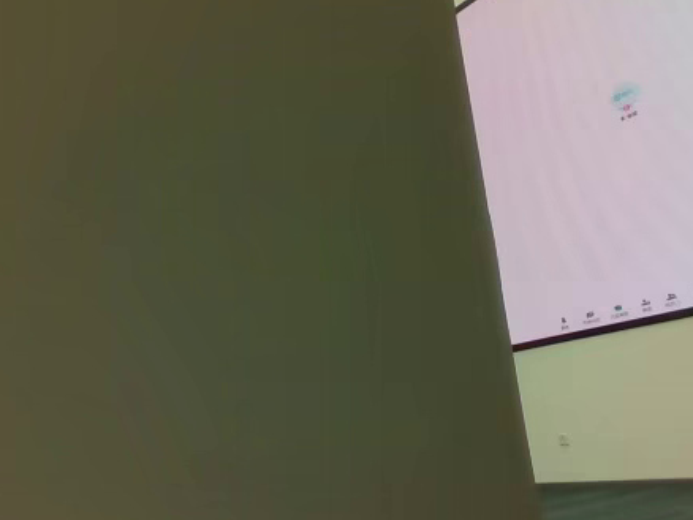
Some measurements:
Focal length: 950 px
3D dist the point at (366,135) to the point at (496,122) (cm) = 594.3
3D dist the point at (57,293) to the point at (24,177) (cm) = 5.0
3D dist the point at (116,372) to the point at (437,136) (cm) = 22.6
lens-to-point at (24,177) distance (cm) = 39.8
the point at (57,293)/the point at (437,136) farther from lens = point at (437,136)
the point at (116,372) depth value (cm) = 40.6
the point at (496,122) depth (from camera) (cm) = 630.6
the point at (366,135) z-depth (cm) = 50.4
